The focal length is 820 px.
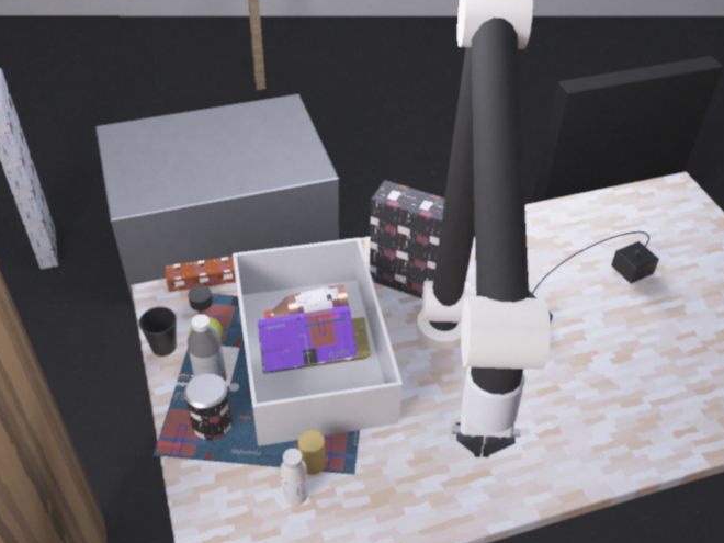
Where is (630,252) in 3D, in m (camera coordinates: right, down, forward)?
(0.581, -0.040, 1.777)

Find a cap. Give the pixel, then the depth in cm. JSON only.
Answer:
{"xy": [200, 297], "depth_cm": 168.9}

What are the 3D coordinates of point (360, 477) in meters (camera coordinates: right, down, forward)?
(-0.003, 0.361, 1.434)

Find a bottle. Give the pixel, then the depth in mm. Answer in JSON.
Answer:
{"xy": [294, 477], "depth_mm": 1332}

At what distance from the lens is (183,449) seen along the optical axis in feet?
4.82

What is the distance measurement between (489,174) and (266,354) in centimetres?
65.5

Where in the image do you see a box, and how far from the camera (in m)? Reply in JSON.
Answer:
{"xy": [404, 237], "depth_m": 1.639}

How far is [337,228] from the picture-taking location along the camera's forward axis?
2.97m

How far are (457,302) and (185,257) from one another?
1.50 metres

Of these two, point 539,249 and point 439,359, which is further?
point 539,249

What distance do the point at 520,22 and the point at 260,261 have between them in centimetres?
80.0

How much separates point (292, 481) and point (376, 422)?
22.4 cm

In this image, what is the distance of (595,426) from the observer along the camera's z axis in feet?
4.99

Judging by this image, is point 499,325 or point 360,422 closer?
point 499,325

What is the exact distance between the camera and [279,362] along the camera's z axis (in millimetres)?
1478

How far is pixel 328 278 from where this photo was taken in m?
1.75

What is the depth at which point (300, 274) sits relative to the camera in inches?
67.82

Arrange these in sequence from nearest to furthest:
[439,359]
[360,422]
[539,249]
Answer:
1. [360,422]
2. [439,359]
3. [539,249]

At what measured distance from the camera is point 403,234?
163.5cm

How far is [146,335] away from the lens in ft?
5.13
